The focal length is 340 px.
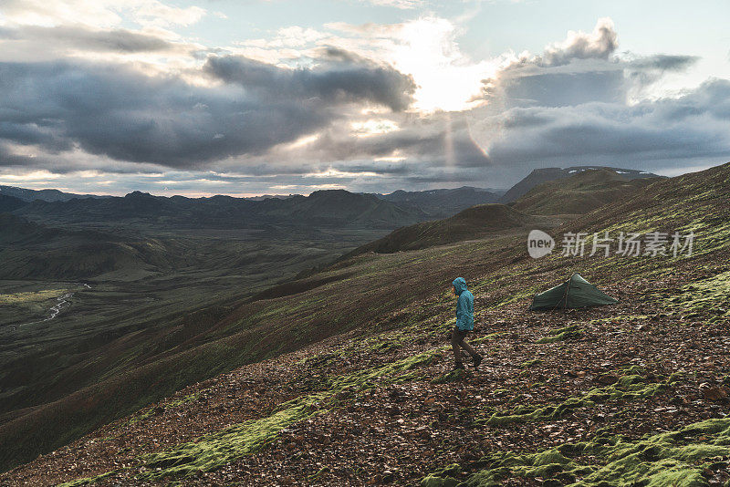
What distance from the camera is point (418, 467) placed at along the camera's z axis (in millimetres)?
10086

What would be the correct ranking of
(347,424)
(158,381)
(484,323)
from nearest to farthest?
1. (347,424)
2. (484,323)
3. (158,381)

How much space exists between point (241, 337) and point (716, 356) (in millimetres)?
48261

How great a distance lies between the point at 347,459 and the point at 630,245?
120ft

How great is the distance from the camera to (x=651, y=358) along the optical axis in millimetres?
12922

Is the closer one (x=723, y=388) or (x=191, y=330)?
(x=723, y=388)

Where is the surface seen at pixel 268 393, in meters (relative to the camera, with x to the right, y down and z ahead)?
(-5.64, 8.80, 20.11)

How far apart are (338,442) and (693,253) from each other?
31060 millimetres

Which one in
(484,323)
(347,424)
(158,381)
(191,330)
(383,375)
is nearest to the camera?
(347,424)

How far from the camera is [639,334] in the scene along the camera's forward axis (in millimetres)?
15680

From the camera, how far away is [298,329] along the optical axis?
43938mm

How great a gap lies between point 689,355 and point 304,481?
46.6 feet

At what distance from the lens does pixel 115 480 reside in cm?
1340

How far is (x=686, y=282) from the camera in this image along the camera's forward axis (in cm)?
2133

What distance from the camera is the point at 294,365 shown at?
80.7 ft

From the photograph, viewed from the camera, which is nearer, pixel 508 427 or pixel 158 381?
pixel 508 427

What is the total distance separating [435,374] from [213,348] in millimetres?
41238

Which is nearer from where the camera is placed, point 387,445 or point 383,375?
point 387,445

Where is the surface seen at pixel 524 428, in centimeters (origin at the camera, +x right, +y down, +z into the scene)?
(495, 574, 1066)

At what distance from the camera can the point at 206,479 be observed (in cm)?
1192

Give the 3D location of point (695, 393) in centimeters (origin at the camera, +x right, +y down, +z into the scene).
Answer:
(961, 436, 997)

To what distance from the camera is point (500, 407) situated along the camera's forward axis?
39.7 ft

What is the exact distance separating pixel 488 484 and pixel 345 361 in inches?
585
